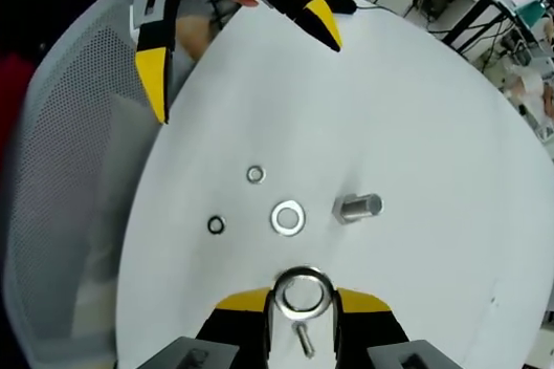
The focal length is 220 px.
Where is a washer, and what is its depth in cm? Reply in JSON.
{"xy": [288, 204], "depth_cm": 22.9}
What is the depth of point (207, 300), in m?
0.21
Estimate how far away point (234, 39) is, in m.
0.25
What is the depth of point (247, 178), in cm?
22.7
